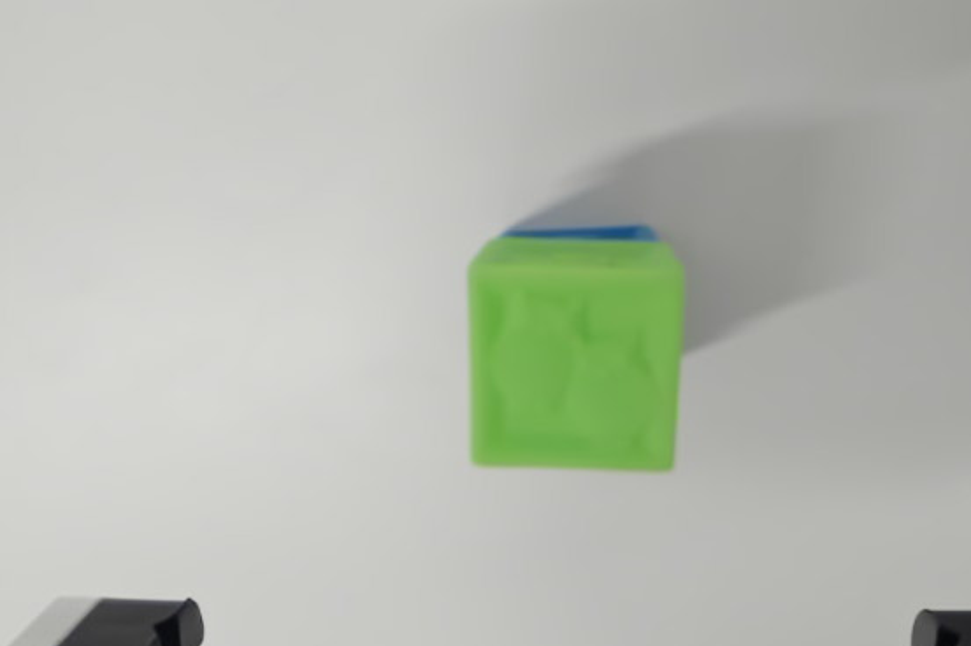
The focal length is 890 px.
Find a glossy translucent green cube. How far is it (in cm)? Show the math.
Pixel: (575, 316)
Endpoints: (472, 349), (679, 355)
Size in the image = √((679 - 472)² + (355 - 349)²) = 207 px
Real size ≈ 5.3 cm
Depth = focal length · real size / size in the image = 890 · 5.3 / 207 = 22.8 cm
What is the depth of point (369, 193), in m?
0.315
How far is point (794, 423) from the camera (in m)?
0.338
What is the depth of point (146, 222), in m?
0.319
